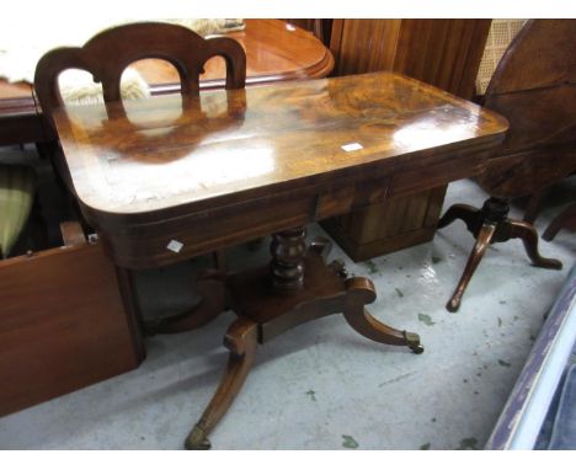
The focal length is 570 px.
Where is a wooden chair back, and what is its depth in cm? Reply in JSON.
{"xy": [136, 49], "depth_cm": 117.5}
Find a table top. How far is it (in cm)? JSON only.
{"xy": [261, 139], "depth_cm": 111.5}
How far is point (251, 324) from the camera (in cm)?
135.1
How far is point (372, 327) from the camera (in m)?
1.526
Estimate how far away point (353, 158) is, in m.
1.061
